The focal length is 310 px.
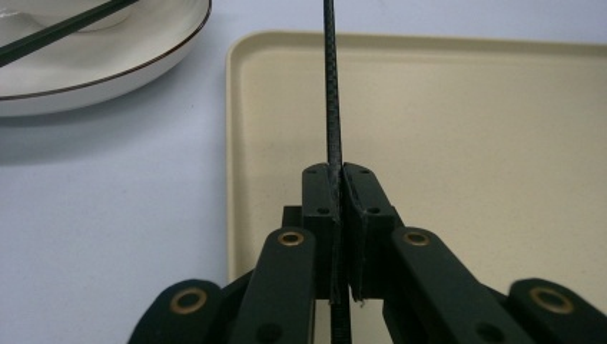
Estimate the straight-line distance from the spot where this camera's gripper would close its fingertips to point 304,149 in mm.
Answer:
52

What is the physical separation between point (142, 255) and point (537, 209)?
0.614 feet

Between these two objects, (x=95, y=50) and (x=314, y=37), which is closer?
(x=95, y=50)

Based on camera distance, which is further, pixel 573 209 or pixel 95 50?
pixel 95 50

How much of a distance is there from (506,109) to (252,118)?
0.551ft

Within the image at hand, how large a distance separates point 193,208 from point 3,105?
82mm

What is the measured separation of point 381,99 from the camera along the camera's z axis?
196 mm

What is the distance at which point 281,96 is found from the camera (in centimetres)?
18.5

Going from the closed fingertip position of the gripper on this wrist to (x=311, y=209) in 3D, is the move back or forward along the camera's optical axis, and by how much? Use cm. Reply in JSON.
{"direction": "back", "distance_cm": 3.6}

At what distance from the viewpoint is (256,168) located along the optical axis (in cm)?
15.0

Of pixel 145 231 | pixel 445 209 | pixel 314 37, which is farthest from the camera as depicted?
pixel 314 37

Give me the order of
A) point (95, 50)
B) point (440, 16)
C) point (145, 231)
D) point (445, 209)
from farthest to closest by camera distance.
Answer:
point (440, 16)
point (95, 50)
point (445, 209)
point (145, 231)

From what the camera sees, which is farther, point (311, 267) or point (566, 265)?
point (566, 265)

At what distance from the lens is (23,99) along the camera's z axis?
0.120 meters

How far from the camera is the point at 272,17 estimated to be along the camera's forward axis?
249 millimetres

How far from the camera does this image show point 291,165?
0.505ft

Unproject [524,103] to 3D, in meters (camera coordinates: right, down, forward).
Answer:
(0.153, -0.047, 0.214)

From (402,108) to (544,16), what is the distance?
0.845ft

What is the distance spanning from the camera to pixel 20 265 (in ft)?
0.371

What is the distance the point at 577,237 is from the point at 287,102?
164mm

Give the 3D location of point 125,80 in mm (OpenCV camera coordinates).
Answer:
(-81, -41, 140)

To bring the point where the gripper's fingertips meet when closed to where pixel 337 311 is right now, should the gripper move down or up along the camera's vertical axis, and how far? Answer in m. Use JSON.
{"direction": "down", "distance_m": 0.029}

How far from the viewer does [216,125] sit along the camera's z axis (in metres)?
0.168

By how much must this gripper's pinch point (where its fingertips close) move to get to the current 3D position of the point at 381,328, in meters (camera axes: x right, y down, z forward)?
(0.019, 0.051, 0.002)

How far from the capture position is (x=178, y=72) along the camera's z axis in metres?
0.192

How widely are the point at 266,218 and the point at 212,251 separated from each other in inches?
1.01

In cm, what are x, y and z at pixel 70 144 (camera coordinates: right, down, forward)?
(-11.3, -1.4, 14.9)
